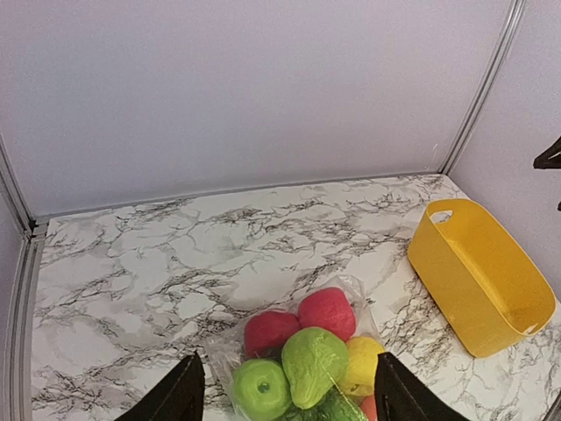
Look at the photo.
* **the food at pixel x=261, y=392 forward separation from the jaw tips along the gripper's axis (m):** 0.11
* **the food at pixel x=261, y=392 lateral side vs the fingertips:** left
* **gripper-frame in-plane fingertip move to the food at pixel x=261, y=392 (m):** left 0.03 / down 0.19
